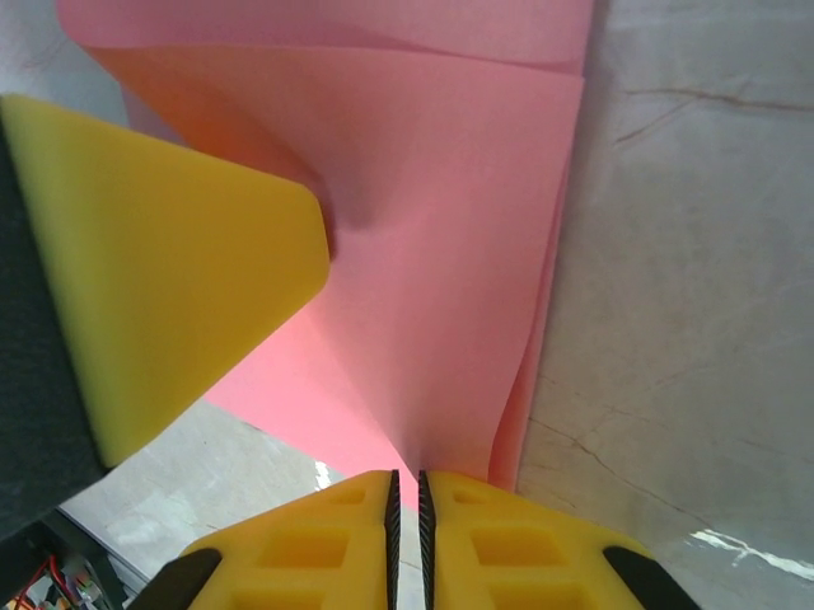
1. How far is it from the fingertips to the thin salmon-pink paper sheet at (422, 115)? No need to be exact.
About 7 cm
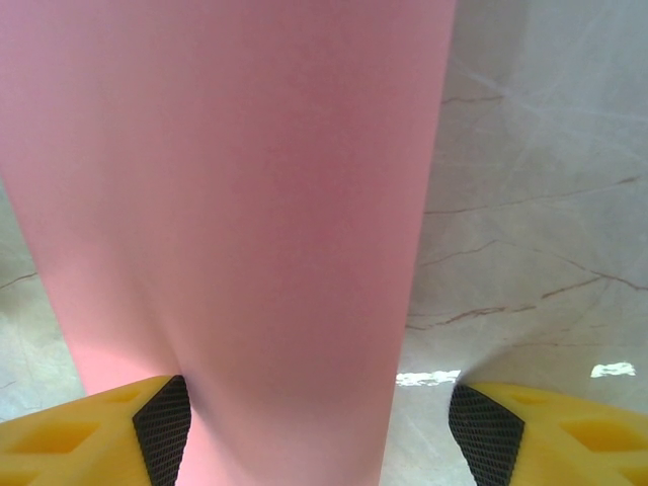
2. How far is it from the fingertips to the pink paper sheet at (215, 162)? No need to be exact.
About 6 cm
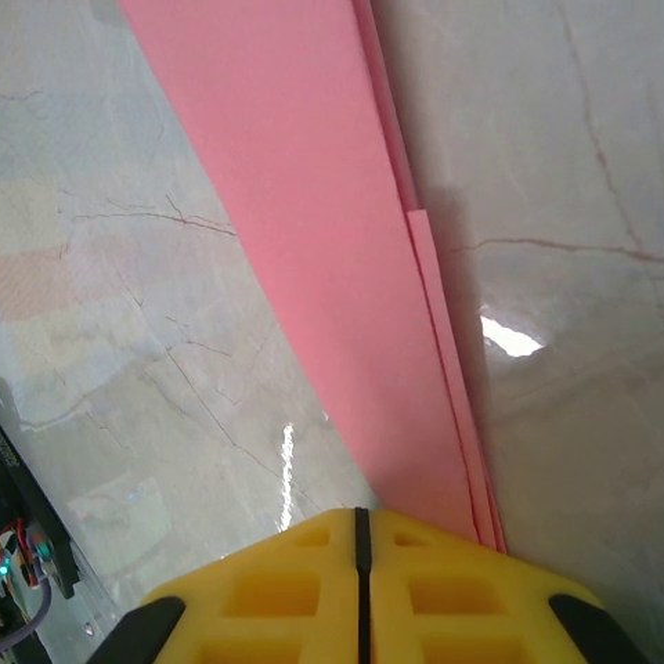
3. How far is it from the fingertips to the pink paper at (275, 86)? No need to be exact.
About 7 cm
